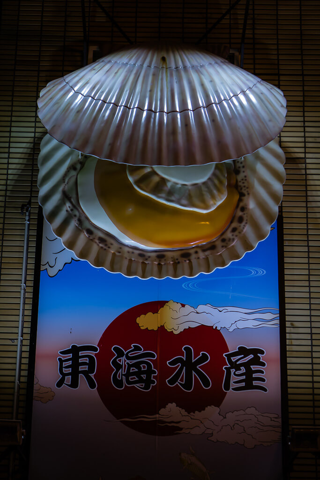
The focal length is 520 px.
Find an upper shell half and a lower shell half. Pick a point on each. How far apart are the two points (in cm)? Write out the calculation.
Upper shell half: at (162, 108), depth ~ 376.4 cm
Lower shell half: at (147, 254), depth ~ 440.1 cm
Offset across the image ~ 107.5 cm
Depth offset = 440.1 - 376.4 = 63.7 cm
Straight-line distance = sqrt(offset across the image**2 + depth offset**2) = sqrt(107.5**2 + 63.7**2) = 125.0 cm
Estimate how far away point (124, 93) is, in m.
3.837
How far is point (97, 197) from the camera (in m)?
4.261
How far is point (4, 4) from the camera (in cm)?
581.1
